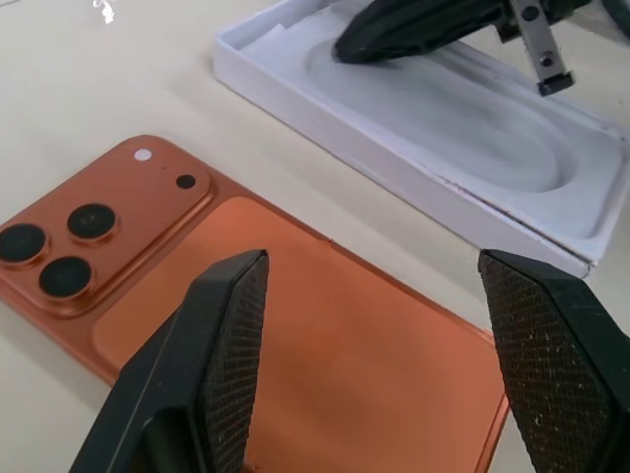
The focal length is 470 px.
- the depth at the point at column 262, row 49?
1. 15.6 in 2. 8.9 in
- 2.
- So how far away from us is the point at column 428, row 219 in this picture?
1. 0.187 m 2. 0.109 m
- 1.
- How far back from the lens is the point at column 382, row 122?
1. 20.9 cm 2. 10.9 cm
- 1.
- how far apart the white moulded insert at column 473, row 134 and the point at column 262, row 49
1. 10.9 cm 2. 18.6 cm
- 1.
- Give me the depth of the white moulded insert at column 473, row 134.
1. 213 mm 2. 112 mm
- 1.
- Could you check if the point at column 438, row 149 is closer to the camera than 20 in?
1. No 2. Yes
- 2.
